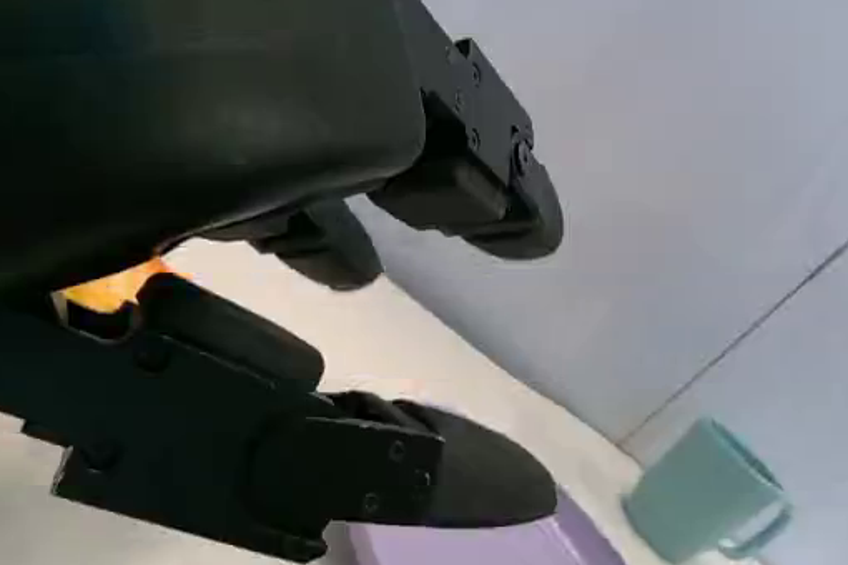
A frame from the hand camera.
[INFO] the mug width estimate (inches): 4
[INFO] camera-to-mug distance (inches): 19
